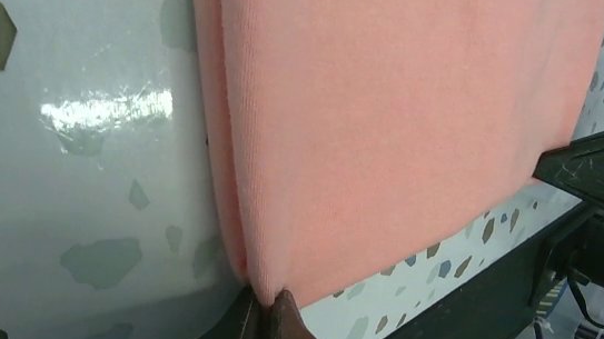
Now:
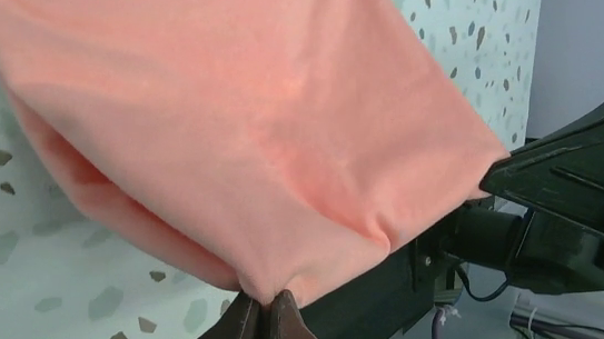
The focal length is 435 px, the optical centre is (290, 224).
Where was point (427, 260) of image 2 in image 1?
[553, 275]
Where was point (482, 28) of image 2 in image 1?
out of view
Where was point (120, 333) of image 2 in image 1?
out of view
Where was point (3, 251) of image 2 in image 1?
[202, 262]
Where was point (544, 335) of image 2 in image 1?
out of view
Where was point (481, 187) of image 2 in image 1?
moved
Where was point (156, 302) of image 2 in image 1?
[327, 321]
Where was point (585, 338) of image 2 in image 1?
out of view
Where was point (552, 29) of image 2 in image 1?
out of view
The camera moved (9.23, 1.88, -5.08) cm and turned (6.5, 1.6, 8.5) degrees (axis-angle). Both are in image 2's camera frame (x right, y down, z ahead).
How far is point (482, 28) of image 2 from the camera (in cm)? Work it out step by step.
In image 1: out of view, so can't triangulate
Depth ≈ 45.9 cm
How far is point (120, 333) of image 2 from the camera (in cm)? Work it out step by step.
In image 1: out of view, so can't triangulate
Depth ≈ 22.5 cm
